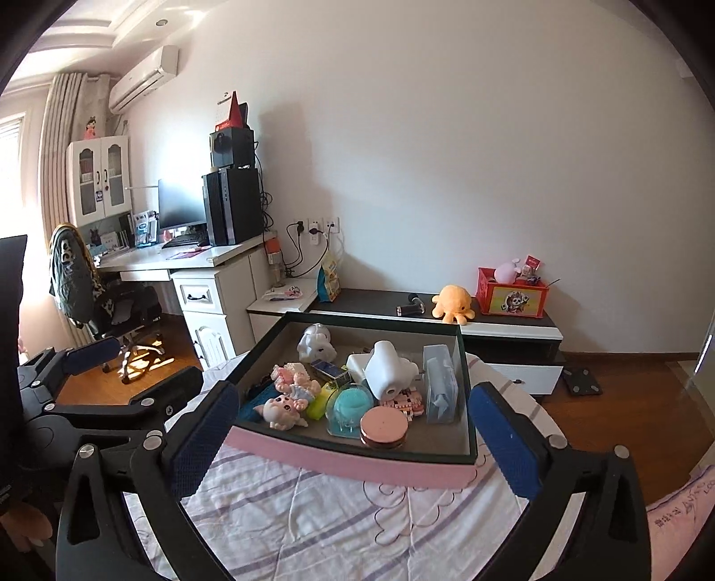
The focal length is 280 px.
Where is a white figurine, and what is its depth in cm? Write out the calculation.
Pixel: (313, 346)
Edges: (298, 343), (329, 342)
Size in the image = sqrt((329 - 298)**2 + (343 - 342)**2) = 31 px
Actual size ~ 4.6 cm
Depth = focal length * actual size / size in the image = 280 * 4.6 / 31 = 41.5 cm
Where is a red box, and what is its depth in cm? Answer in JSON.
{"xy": [515, 299], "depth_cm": 111.3}
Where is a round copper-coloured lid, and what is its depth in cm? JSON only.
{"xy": [383, 424], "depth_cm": 23.8}
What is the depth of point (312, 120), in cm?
118.6
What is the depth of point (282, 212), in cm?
142.8
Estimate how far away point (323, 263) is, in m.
1.346
